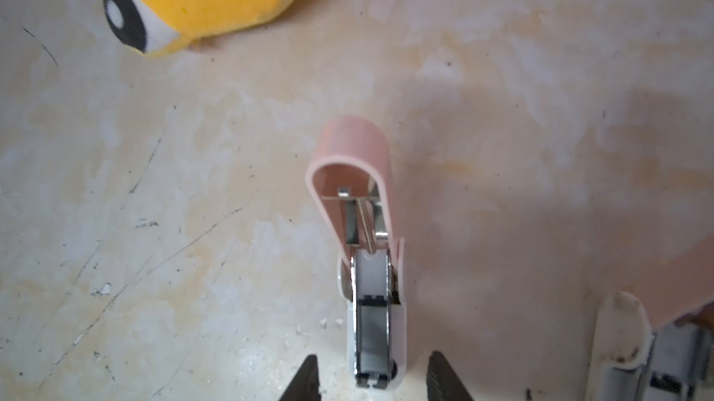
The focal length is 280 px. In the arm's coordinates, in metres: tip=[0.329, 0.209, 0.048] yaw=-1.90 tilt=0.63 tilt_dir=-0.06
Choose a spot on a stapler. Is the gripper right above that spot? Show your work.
Stapler: pixel (375, 317)
Going straight down, the gripper lands at: (376, 355)
Gap right in the image ≈ 0.000 m
Gap up in the image ≈ 0.014 m
Image right, in the arm's axes = (cos(yaw), sin(yaw)) = (cos(-1.90), sin(-1.90)) = (-0.323, -0.946)
Image up, in the arm's axes = (-sin(yaw), cos(yaw)) = (0.946, -0.323)
Move = gap right * image right + gap up * image up = 0.000 * (-0.323, -0.946) + 0.014 * (0.946, -0.323) = (0.013, -0.005) m
Goal = tip + move = (0.329, 0.209) + (0.013, -0.005) = (0.342, 0.204) m
Length of the move = sqrt(0.013^2 + (-0.005)^2) = 0.014 m
Lined up (within 0.02 m)? 0.014 < 0.02, so yes
